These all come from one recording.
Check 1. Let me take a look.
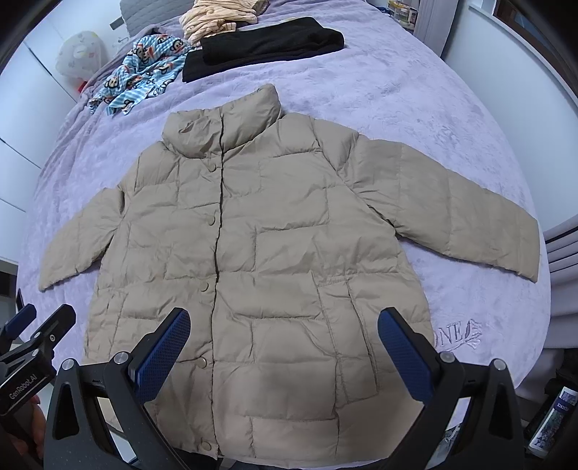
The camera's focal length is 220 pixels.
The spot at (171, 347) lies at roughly 8.7 cm from the camera.
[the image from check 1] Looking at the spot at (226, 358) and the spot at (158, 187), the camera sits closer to the spot at (226, 358).
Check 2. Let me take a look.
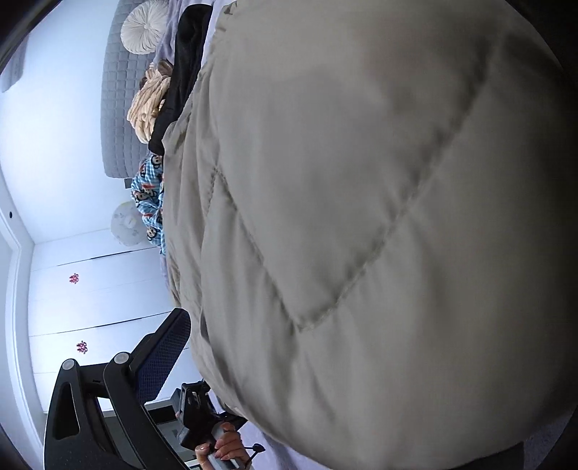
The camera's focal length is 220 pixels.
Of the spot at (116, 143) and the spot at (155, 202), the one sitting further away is the spot at (116, 143).
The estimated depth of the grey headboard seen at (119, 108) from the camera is 95.4 cm.
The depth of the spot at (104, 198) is 173.7 cm.
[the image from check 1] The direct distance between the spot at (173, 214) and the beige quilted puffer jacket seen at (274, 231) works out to 18.4 cm.
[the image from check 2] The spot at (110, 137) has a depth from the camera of 107.7 cm.
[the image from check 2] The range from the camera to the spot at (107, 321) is 160.2 cm.
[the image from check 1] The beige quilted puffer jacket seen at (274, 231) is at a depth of 30.5 cm.
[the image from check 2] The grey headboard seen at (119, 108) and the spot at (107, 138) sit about 24.9 cm from each other.
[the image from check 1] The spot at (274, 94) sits 33.3 cm from the camera.
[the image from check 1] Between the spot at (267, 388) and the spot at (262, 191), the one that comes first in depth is the spot at (267, 388).
